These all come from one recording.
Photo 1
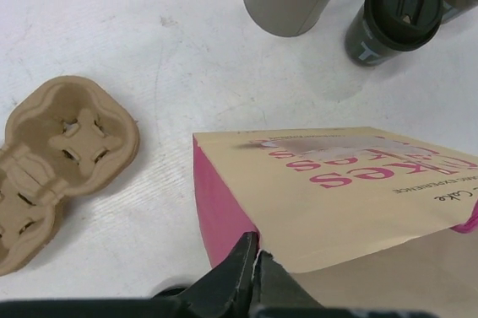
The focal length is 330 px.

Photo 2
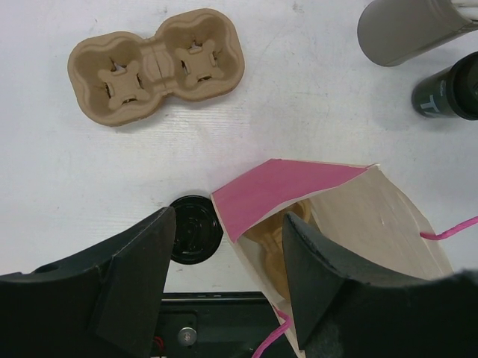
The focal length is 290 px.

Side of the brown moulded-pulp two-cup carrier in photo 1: left.
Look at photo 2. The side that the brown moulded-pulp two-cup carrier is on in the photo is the left.
